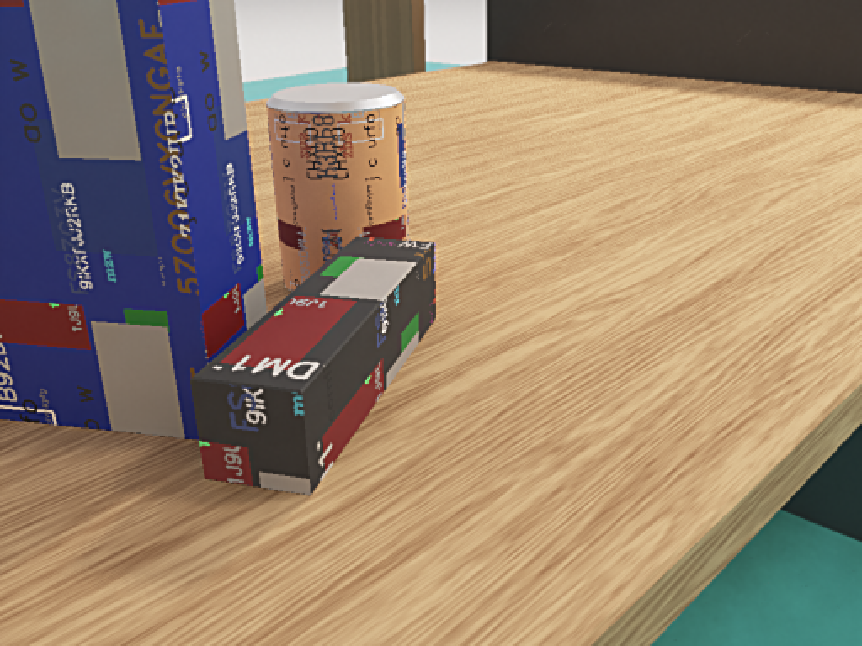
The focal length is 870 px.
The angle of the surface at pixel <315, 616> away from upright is 90°.
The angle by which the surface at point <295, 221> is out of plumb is 0°.
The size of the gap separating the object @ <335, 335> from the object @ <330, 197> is 0.8 centimeters.
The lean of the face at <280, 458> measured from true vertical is 0°.
